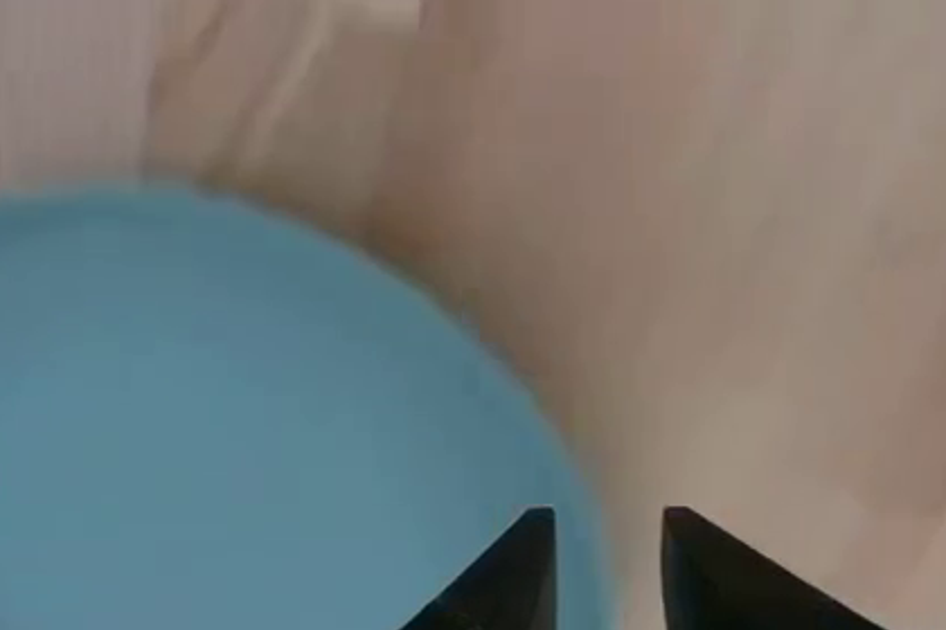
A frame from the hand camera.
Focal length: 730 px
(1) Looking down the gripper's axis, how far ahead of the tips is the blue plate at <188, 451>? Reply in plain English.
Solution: Ignoring sideways offset, the blue plate at <188, 451> is ahead of the fingertips along the gripper's axis by 6.0 cm.
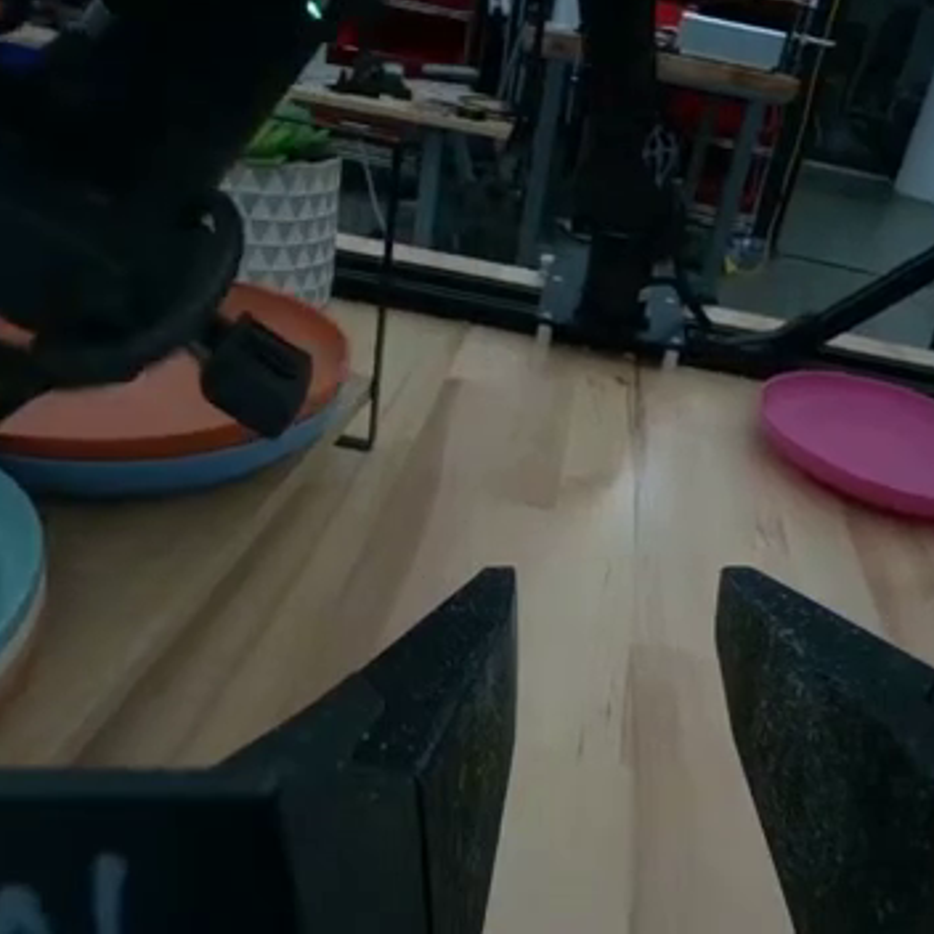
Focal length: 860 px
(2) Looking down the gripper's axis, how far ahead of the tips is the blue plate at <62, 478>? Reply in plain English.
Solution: Ignoring sideways offset, the blue plate at <62, 478> is ahead of the fingertips along the gripper's axis by 22.2 cm.
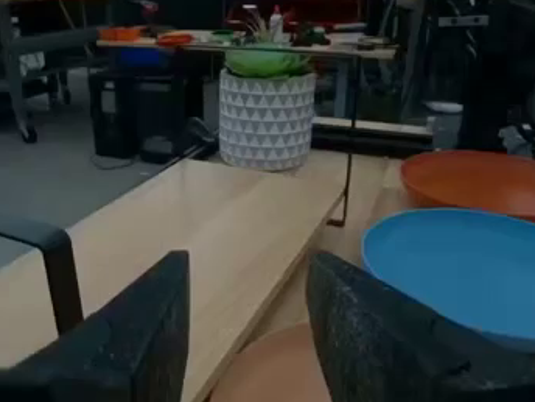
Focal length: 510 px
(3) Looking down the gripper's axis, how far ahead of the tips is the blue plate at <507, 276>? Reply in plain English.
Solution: Ignoring sideways offset, the blue plate at <507, 276> is ahead of the fingertips along the gripper's axis by 28.1 cm.
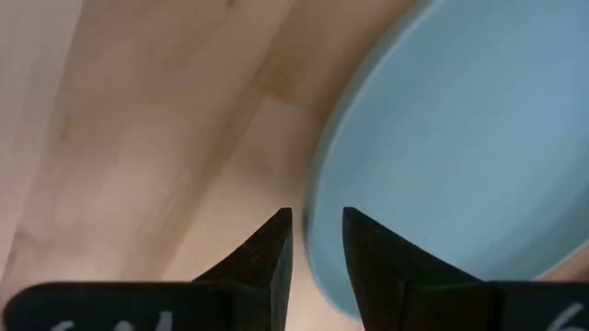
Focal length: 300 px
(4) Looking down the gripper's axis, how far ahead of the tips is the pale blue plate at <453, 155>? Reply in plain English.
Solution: Ignoring sideways offset, the pale blue plate at <453, 155> is ahead of the fingertips along the gripper's axis by 3.3 cm.
